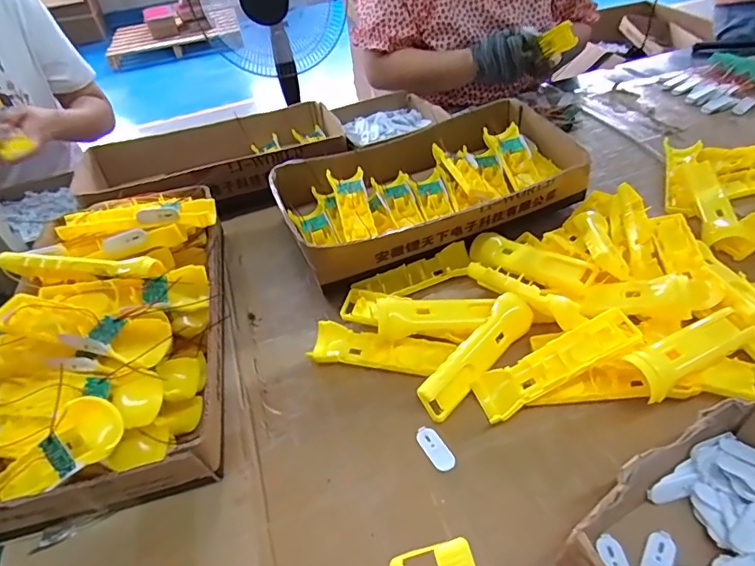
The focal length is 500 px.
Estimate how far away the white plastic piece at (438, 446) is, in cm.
47.6
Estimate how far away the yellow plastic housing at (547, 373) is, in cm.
48.7
